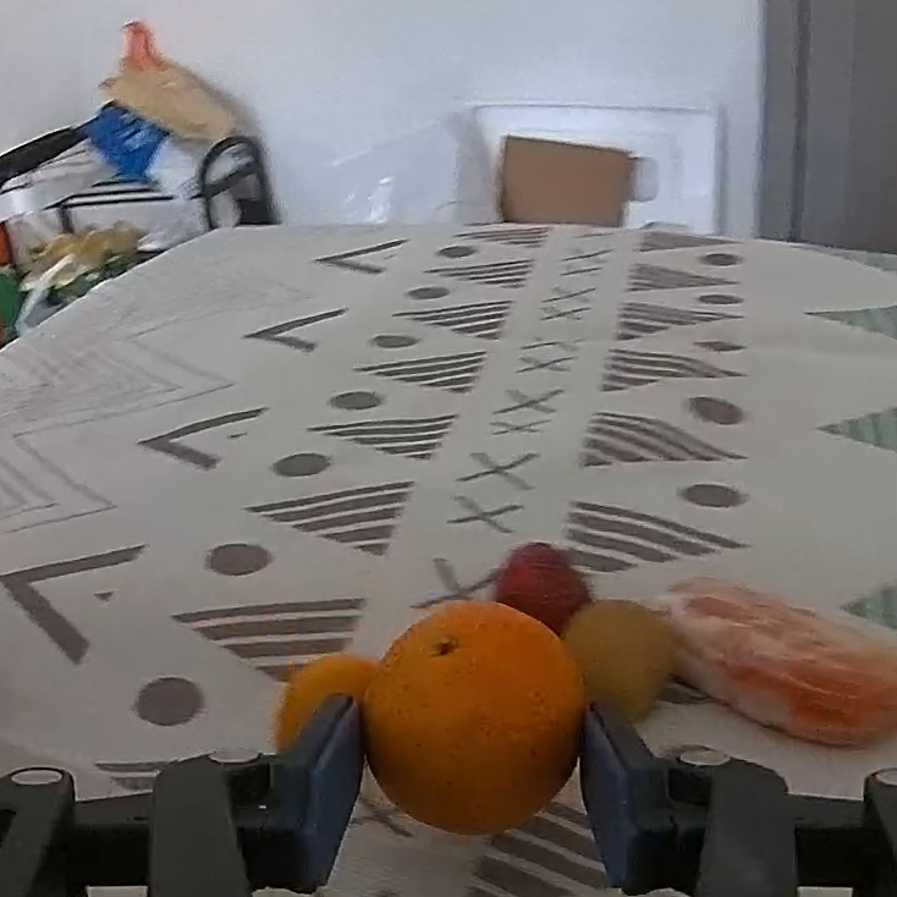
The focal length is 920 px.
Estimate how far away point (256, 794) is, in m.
0.10
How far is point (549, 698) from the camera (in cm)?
12.7
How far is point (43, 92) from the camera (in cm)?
180.0
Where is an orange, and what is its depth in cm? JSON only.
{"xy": [473, 717], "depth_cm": 12.2}
